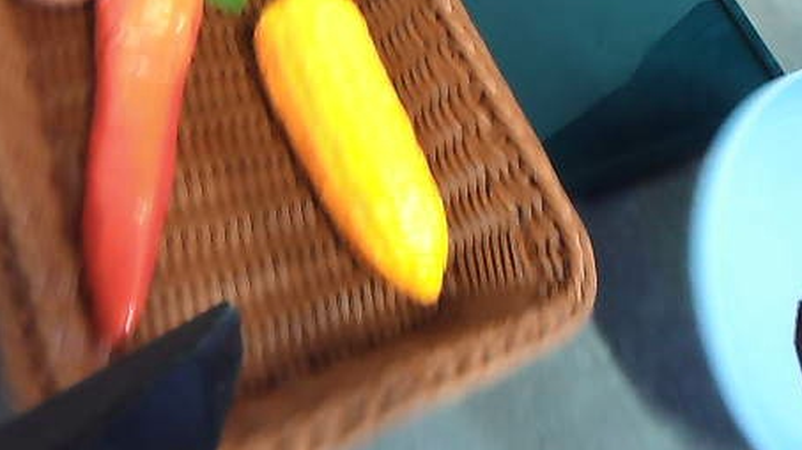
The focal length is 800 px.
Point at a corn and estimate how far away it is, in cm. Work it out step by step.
Position in the image: (353, 135)
Endpoints: (307, 171), (411, 124)
Size in pixels = √((411 - 307)² + (171 - 124)²) = 114 px
Actual size ≈ 4.6 cm
Depth = focal length × actual size / size in pixels = 800 × 4.6 / 114 = 32.3 cm
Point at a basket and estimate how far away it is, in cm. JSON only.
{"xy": [508, 215], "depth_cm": 33.9}
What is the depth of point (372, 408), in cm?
25.2
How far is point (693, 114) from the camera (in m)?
0.484
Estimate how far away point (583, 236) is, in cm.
33.1
